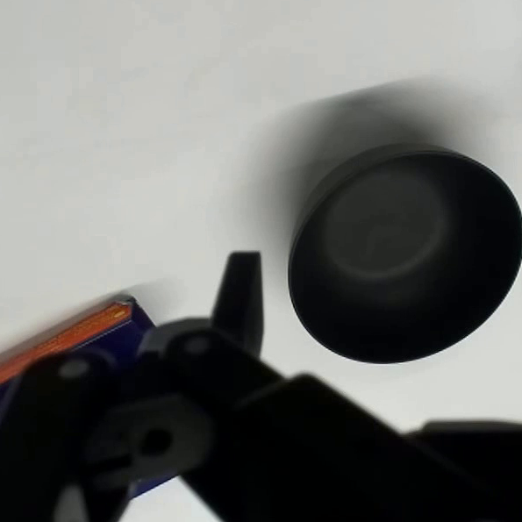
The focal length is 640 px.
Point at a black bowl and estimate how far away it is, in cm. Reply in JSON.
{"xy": [407, 245], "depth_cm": 47.7}
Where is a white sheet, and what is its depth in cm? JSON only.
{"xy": [40, 137], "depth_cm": 40.1}
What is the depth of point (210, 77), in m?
0.404
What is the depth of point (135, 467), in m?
0.113
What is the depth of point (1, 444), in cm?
8.8
